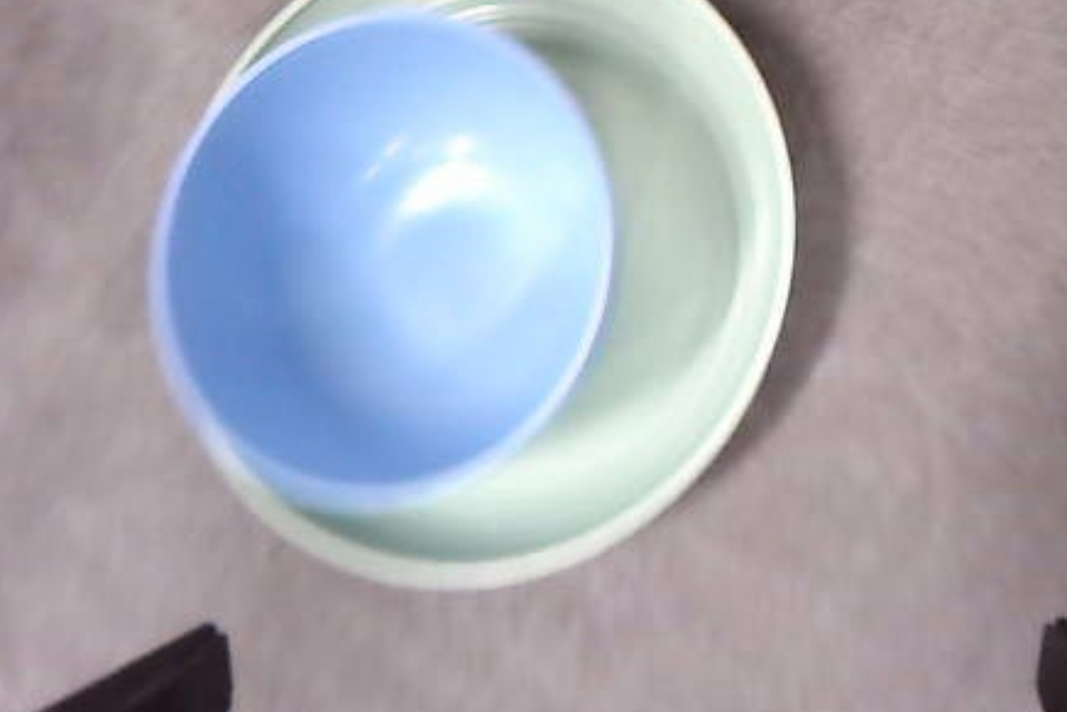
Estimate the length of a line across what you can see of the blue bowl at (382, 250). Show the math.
True span ≈ 13.3 cm
Edges: (380, 15), (380, 507)
Span in the image = 507 - 15 = 492 px
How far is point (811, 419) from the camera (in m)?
0.312
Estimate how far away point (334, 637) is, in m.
0.348
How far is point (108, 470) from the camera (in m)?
0.377
